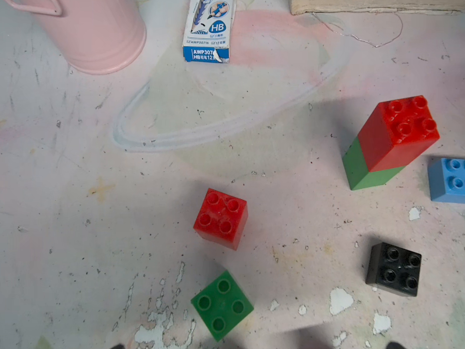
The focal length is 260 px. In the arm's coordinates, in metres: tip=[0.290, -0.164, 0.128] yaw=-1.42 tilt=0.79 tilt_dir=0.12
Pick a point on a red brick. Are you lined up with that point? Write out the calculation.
Red brick: at (398, 133)
Where the gripper would land if it went straight down: (251, 316)
Error right in the image ≈ 0.093 m
Error up in the image ≈ 0.106 m
Image right, in the arm's axes = (cos(yaw), sin(yaw)) = (cos(-1.42), sin(-1.42)) = (0.150, -0.989)
Image up, in the arm's axes = (-sin(yaw), cos(yaw)) = (0.989, 0.150)
Move = error right × image right + error up × image up = 0.093 × (0.150, -0.989) + 0.106 × (0.989, 0.150) = (0.119, -0.076) m
Goal = tip + move = (0.290, -0.164) + (0.119, -0.076) = (0.409, -0.240) m
Length of the move = √(0.119² + (-0.076)²) = 0.141 m
Lined up (within 0.02 m)? 0.141 ≥ 0.02, so no
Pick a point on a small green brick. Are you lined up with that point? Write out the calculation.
Small green brick: at (221, 303)
Where the gripper would land if it went straight down: (251, 316)
Error right in the image ≈ -0.021 m
Error up in the image ≈ 0.011 m
Image right, in the arm's axes = (cos(yaw), sin(yaw)) = (cos(-1.42), sin(-1.42)) = (0.150, -0.989)
Image up, in the arm's axes = (-sin(yaw), cos(yaw)) = (0.989, 0.150)
Move = error right × image right + error up × image up = -0.021 × (0.150, -0.989) + 0.011 × (0.989, 0.150) = (0.008, 0.022) m
Goal = tip + move = (0.290, -0.164) + (0.008, 0.022) = (0.298, -0.142) m
Length of the move = √(0.008² + 0.022²) = 0.023 m
Lined up (within 0.02 m)? 0.023 ≥ 0.02, so no
